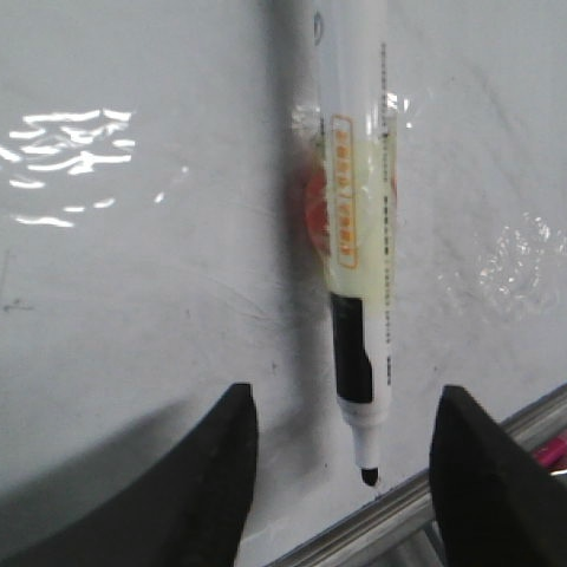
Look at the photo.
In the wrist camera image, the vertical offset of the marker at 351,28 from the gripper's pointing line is 74 mm up.
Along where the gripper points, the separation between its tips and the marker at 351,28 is 32 mm.
